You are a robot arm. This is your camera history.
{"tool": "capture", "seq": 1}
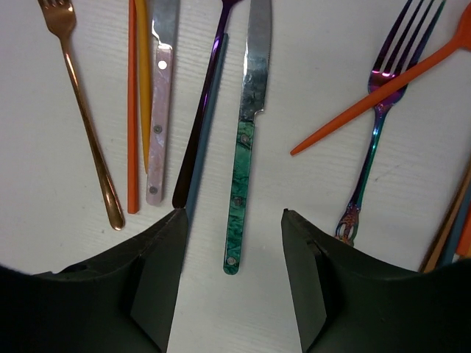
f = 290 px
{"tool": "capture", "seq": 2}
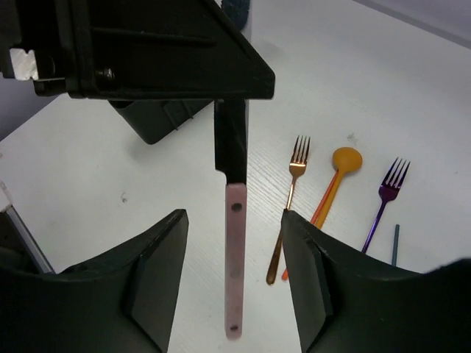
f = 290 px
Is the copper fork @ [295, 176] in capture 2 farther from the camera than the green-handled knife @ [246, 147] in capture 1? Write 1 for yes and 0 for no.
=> 1
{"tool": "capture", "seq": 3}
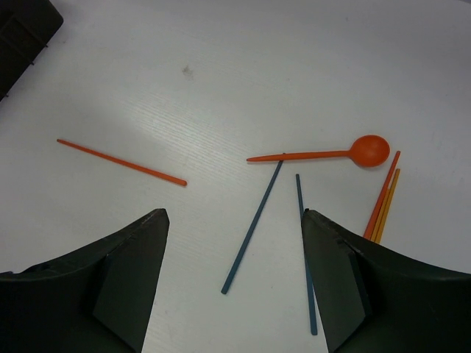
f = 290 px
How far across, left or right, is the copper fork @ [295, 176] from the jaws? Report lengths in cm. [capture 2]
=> right 8.8
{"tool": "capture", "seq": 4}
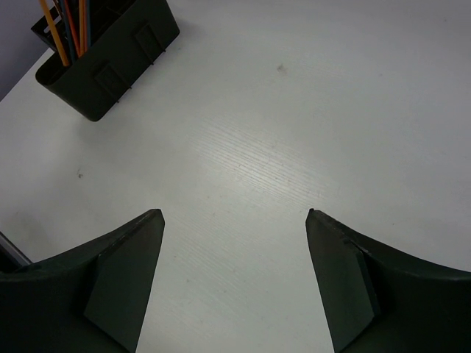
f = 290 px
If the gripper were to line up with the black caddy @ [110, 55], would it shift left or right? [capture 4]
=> left
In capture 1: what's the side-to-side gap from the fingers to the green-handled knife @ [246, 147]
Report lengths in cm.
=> right 1.0
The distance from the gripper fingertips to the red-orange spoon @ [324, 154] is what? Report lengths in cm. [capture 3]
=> 24.8
